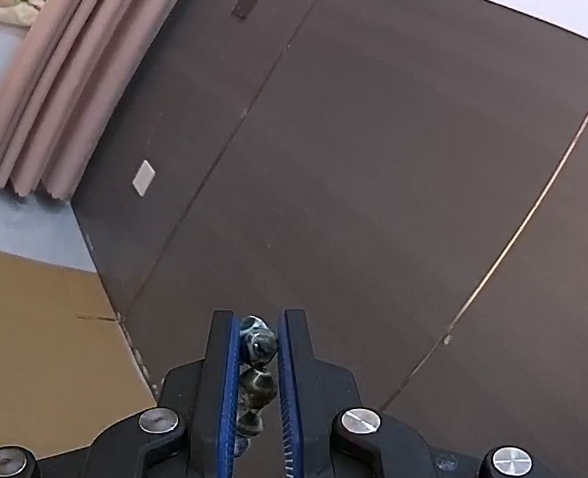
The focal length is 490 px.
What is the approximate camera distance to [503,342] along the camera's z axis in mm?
720

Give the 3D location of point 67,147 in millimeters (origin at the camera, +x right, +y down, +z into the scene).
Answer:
(-813, -320, 1627)

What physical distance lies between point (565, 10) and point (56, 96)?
4.863 feet

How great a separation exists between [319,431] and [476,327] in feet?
2.433

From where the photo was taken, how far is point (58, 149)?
1.629m

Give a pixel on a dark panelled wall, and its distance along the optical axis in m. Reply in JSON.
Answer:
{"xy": [411, 161], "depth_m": 0.901}

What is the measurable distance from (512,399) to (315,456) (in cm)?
72.8

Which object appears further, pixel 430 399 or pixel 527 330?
pixel 430 399

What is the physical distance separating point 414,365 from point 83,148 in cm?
138.7

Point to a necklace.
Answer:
[255, 365]

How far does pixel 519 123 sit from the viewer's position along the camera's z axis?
0.772 metres

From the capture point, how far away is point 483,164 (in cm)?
80.6

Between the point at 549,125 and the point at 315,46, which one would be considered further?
the point at 315,46

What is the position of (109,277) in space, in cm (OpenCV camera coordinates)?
(-58.9, 13.0, 150.9)

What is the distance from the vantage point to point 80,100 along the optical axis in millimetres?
1570

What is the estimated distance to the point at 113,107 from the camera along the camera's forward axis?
164.0 centimetres

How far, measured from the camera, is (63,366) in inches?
44.09

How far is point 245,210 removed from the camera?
1159mm

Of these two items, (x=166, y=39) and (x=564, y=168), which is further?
(x=166, y=39)
